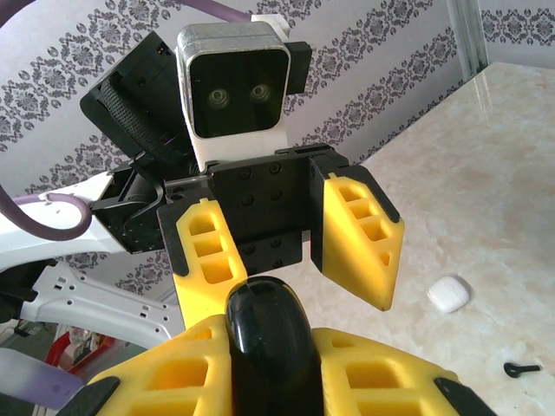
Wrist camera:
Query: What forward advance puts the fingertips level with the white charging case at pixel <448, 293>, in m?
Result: ~0.285 m
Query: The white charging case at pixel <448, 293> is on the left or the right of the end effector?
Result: right
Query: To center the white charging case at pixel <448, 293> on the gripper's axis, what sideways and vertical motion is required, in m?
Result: right: 0.226 m, down: 0.219 m
